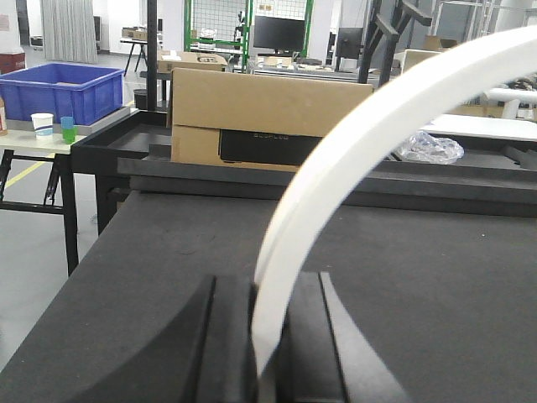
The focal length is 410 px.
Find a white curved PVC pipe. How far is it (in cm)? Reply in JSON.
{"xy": [448, 79], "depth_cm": 8.3}
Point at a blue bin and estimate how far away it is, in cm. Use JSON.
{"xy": [85, 92], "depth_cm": 146.4}
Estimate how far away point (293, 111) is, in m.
0.948
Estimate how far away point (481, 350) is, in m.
0.579
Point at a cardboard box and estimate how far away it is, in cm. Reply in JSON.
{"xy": [245, 121], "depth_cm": 95.0}
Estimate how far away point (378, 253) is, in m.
0.803
